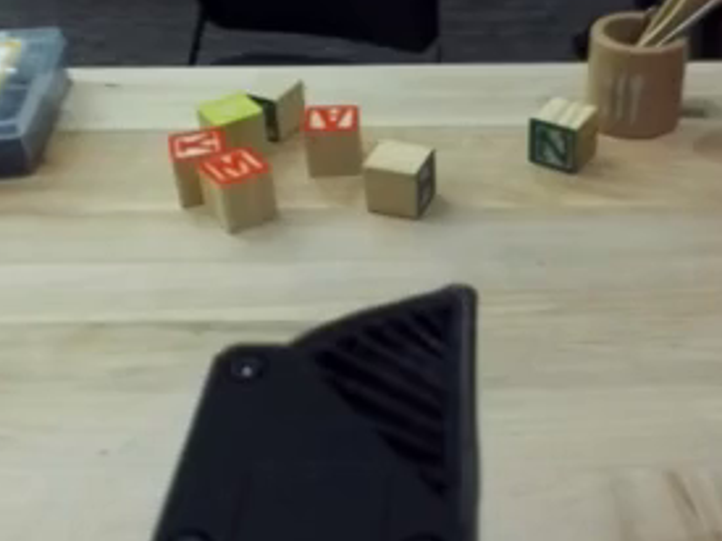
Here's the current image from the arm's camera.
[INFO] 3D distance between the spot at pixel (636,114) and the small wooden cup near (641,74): 2.6 cm
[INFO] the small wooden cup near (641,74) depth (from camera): 53.8 cm
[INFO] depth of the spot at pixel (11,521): 38.0 cm
